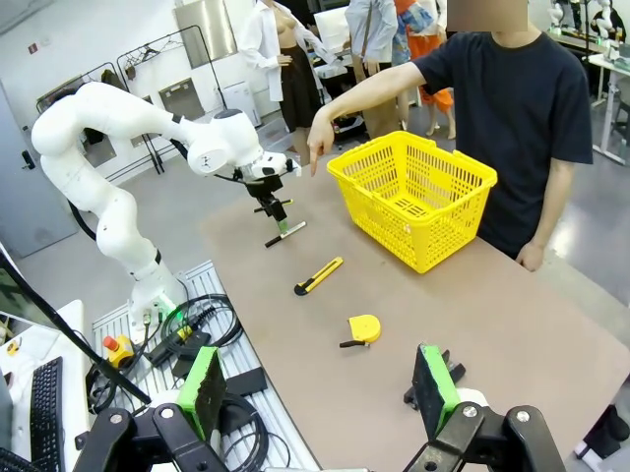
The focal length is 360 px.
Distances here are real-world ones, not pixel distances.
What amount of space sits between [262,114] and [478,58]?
4099mm

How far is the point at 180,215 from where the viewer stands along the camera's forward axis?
3176mm

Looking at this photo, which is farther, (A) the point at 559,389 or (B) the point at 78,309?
(B) the point at 78,309

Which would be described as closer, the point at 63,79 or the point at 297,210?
the point at 297,210

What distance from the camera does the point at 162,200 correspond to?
3585mm

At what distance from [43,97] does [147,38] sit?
4.599 feet

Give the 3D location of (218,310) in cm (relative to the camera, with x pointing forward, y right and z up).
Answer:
(102.0, -26.9, -18.5)

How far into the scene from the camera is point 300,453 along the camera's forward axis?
0.626m

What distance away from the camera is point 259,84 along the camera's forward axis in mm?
4236

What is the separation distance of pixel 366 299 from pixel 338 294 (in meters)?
0.073

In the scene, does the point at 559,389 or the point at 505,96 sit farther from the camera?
the point at 505,96

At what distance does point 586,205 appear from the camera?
1.837m

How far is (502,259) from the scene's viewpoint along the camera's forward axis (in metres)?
0.738

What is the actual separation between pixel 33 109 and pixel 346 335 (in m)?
4.400

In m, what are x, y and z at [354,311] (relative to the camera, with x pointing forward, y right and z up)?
(0.780, 0.100, -0.141)

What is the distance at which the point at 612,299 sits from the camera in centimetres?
131.2

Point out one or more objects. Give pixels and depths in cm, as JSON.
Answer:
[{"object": "basket", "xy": [413, 197], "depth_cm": 105.8}]

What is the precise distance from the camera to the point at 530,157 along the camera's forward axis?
0.728 metres
